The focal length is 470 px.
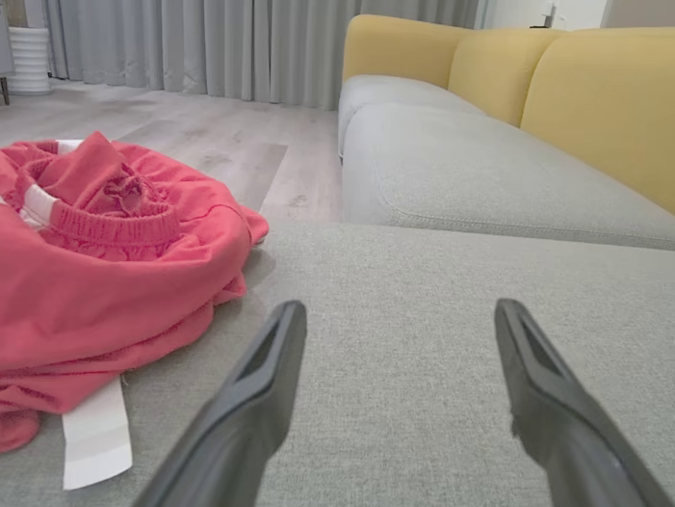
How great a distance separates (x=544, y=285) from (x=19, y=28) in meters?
3.475

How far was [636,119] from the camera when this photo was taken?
3.207 feet

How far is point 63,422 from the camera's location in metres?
0.221

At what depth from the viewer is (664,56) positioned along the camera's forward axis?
92.1 centimetres

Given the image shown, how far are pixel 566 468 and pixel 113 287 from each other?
20.9 cm

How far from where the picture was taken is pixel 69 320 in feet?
0.726

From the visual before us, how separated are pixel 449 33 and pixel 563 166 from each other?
2.096 metres

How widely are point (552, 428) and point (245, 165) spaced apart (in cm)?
205.8

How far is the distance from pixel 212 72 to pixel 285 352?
153.36 inches

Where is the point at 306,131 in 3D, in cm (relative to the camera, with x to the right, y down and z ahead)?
(-17.0, -71.3, 285.1)

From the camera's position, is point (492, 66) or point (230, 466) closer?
point (230, 466)

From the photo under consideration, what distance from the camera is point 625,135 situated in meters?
1.010

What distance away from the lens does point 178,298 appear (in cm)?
24.8

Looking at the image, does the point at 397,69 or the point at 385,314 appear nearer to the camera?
the point at 385,314

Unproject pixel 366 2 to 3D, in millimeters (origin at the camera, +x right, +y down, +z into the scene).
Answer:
(216, -1796, 3445)

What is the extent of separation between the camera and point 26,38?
9.308 ft

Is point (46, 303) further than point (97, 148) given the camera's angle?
No

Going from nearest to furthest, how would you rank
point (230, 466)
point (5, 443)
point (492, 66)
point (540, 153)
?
point (230, 466)
point (5, 443)
point (540, 153)
point (492, 66)

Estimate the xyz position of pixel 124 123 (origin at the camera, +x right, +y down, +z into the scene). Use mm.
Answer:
(-1063, -651, 2553)

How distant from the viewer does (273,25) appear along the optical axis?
11.529 ft

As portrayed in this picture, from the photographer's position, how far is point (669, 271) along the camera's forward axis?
0.422m

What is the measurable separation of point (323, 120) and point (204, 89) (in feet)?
3.413

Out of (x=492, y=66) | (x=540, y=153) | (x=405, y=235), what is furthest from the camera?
(x=492, y=66)
